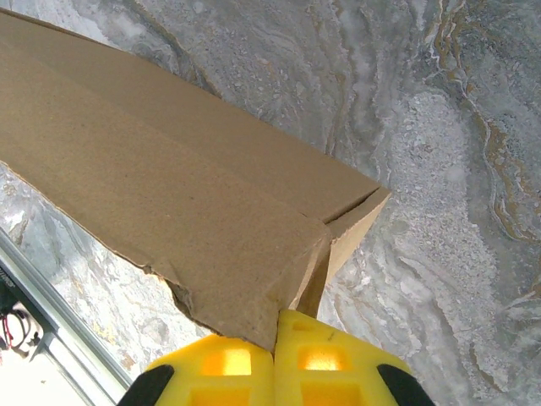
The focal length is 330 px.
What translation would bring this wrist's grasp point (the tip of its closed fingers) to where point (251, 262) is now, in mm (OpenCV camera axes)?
(-7, -19, 1)

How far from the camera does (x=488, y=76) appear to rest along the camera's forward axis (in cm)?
22.7

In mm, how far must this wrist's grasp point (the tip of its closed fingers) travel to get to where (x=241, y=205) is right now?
41

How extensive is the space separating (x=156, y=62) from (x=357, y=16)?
19.1 centimetres

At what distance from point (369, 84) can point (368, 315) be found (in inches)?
7.31

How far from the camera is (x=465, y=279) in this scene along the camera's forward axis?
0.798ft

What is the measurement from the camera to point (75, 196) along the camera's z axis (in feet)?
0.350

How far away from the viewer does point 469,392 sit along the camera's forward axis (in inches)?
9.80

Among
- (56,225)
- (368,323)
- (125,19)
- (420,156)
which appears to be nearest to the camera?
(420,156)

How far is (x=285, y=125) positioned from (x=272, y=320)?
0.220 metres

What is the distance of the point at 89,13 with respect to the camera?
1.133 feet

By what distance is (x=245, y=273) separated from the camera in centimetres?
9.1

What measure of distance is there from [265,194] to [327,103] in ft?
0.571

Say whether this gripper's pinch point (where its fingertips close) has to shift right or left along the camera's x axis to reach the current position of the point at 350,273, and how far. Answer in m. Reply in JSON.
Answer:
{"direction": "right", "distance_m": 0.064}

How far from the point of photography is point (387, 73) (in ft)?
0.817

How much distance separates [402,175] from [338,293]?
110 millimetres

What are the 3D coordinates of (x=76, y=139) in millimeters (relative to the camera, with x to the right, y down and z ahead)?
(-76, -25, 127)

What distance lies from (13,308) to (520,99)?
1.900ft

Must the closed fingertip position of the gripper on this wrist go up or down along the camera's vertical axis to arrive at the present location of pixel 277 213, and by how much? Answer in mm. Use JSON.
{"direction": "up", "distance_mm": 32}

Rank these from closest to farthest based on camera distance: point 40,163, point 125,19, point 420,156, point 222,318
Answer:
point 222,318 → point 40,163 → point 420,156 → point 125,19

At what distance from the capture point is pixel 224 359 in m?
0.072

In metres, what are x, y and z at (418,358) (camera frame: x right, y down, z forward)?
(0.116, 0.123, 0.260)

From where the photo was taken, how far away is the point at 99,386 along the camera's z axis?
1.286 ft

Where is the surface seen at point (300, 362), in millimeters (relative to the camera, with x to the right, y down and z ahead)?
(6, 34, 69)

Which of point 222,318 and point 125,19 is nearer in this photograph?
point 222,318

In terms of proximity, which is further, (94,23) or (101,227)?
(94,23)
